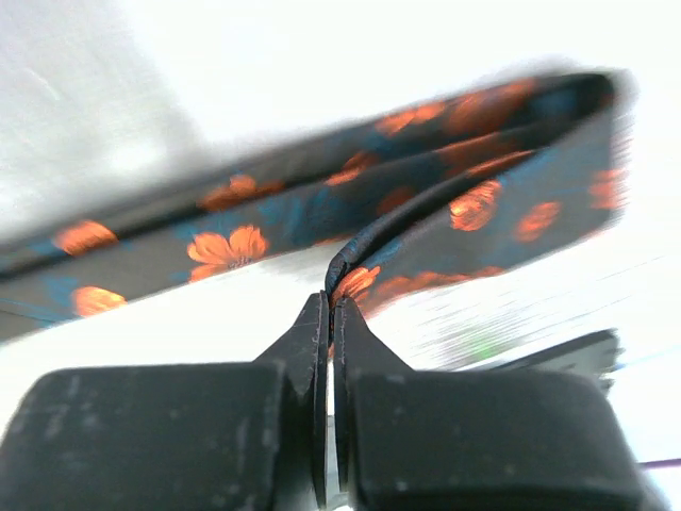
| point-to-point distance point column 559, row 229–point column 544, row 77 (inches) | 3 |
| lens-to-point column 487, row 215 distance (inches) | 8 |
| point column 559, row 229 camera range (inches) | 9 |
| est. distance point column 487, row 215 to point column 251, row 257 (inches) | 5 |
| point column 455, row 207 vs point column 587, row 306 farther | point column 587, row 306 |
